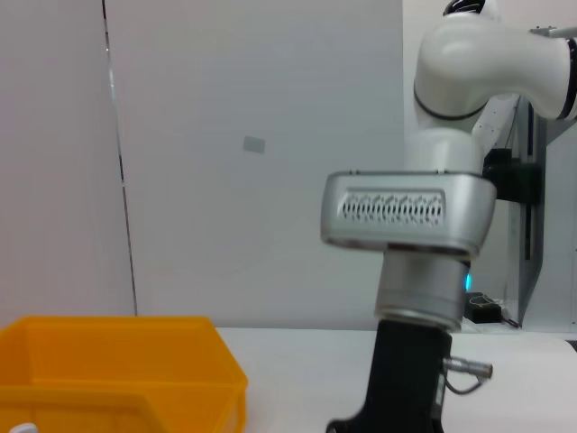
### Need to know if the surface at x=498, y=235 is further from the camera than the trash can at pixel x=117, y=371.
yes

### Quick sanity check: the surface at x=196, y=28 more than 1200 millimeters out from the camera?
no

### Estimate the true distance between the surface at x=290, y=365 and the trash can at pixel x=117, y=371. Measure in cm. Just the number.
22.3

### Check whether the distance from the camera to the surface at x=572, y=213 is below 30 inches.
no

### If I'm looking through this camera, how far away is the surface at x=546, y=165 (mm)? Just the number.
1784

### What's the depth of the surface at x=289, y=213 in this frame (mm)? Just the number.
753

